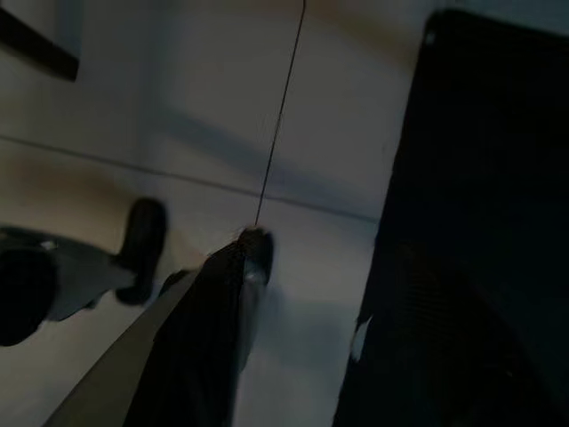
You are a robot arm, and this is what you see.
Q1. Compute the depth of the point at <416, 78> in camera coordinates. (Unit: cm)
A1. 60.6 cm

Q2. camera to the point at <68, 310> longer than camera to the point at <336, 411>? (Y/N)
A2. N

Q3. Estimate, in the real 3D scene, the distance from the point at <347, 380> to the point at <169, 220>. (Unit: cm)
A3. 41.6 cm

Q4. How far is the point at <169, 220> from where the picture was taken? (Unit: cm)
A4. 62.0 cm

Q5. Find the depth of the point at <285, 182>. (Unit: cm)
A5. 62.0 cm

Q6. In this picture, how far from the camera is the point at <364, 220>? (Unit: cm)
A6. 61.9 cm

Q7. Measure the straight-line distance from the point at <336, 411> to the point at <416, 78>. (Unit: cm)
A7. 59.1 cm

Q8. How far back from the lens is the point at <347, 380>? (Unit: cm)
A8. 61.8 cm

